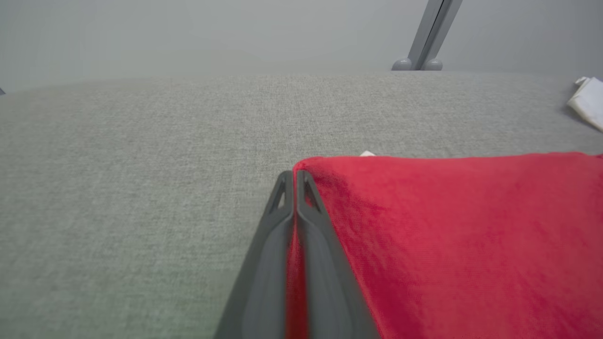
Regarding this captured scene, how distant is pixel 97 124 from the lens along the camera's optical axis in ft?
0.530

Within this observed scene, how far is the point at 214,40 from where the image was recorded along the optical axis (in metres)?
0.461

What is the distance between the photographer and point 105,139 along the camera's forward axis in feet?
0.491

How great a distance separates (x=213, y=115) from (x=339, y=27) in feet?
1.259

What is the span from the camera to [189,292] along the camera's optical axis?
0.290 feet

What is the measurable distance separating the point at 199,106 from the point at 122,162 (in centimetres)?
6.7

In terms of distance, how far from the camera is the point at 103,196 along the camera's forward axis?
0.118 meters

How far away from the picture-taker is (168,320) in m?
0.082

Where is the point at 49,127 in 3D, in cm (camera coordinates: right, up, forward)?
(-18.7, 2.5, 16.1)

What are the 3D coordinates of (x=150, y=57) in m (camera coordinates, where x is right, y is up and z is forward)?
(-0.325, 0.226, 0.486)

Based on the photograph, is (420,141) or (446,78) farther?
(446,78)

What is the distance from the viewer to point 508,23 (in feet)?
1.430

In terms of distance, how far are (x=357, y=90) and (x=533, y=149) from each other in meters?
0.128

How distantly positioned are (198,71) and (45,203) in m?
0.466

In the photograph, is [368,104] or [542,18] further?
[542,18]

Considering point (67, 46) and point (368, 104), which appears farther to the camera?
point (67, 46)

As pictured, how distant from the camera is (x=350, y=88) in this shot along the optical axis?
0.199m

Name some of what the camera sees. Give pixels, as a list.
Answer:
- tag (367, 153)
